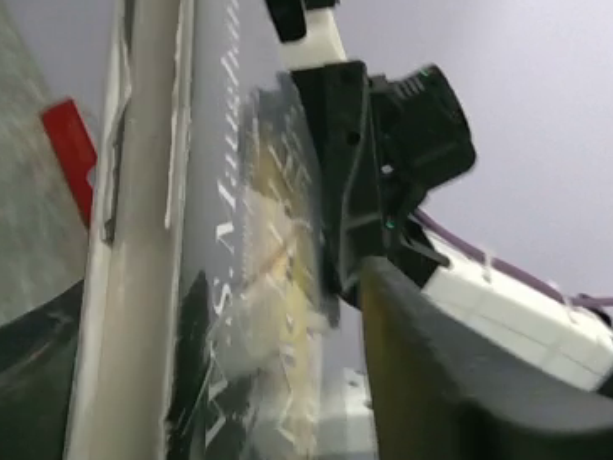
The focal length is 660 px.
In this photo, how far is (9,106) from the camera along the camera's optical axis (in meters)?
0.62

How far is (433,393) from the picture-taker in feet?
0.26

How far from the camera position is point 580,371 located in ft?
1.65

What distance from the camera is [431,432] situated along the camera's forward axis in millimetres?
79

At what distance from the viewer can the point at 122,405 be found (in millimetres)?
79

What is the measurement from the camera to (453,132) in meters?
0.40

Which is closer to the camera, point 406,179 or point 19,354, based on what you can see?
point 19,354

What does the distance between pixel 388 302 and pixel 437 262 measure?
1.101 ft

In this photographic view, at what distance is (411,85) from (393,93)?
1.4 cm

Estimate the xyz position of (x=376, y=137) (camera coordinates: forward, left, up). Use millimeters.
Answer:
(336, -35, 47)

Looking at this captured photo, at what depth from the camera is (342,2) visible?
30.06 inches

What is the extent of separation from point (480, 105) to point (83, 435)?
0.78m

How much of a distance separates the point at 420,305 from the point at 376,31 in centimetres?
70.8

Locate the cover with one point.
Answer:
[236,221]

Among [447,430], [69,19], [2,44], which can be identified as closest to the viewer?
[447,430]

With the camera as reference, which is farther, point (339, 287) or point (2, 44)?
point (2, 44)

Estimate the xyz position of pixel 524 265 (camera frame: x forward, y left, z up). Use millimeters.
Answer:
(838, -273, -43)

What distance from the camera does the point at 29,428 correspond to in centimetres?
7.5
